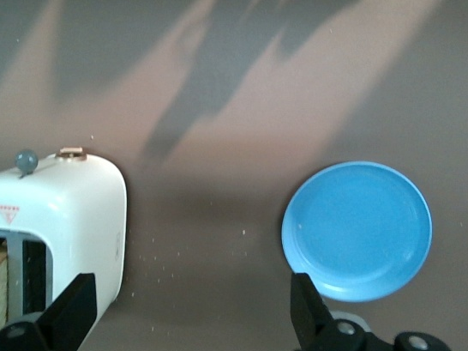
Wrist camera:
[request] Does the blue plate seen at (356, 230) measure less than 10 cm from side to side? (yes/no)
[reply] No.
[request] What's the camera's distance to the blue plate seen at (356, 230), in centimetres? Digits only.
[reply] 46.8
